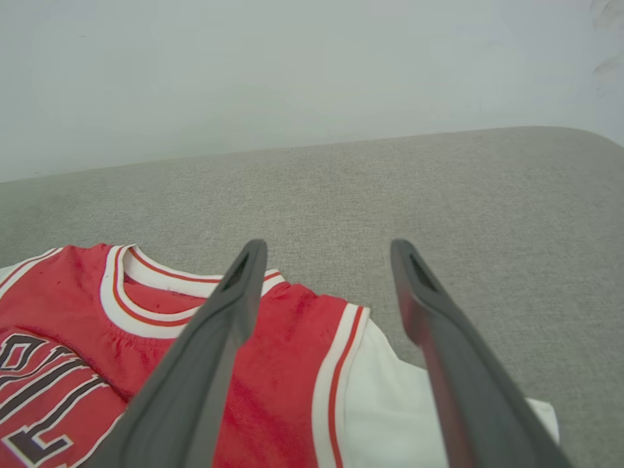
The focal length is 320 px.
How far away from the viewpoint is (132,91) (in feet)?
1.83

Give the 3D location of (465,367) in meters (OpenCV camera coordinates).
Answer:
(0.033, 0.029, 0.067)

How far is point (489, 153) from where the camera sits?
352mm

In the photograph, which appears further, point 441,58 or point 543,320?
point 441,58

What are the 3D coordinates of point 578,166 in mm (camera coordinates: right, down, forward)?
(280, -71, 316)

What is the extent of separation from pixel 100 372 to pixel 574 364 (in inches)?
11.15

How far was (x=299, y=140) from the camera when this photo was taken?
59.5 cm

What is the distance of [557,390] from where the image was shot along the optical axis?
16.7cm

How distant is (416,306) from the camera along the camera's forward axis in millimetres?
84

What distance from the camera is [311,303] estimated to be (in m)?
0.21

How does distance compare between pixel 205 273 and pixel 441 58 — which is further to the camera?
pixel 441 58

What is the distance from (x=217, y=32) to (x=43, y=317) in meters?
0.46

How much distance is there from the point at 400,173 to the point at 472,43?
1.035 feet

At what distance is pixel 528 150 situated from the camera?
0.35 m

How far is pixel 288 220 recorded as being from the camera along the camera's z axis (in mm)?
296

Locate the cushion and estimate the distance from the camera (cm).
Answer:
(494, 214), 27.0 cm

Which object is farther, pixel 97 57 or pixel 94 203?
pixel 97 57

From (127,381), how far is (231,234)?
0.14 m
